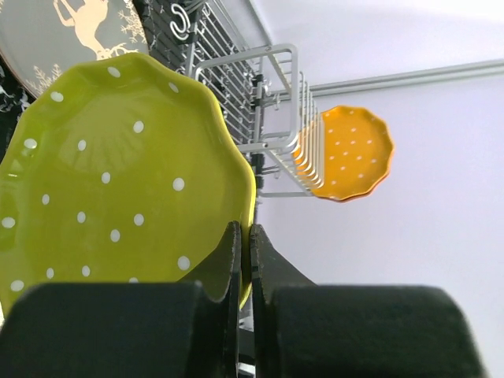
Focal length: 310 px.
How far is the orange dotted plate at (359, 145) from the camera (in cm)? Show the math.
Actual span ~ 18.5 cm
Edge pixels: (350, 198), (361, 108)
Apparent span = sqrt((361 - 350)**2 + (198 - 108)**2) = 91 px
Distance from the camera = focal length * actual span / apparent span = 310 * 18.5 / 91 = 63.0 cm
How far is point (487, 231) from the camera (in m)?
0.734
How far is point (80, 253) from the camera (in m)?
0.181
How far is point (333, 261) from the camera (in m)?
0.851
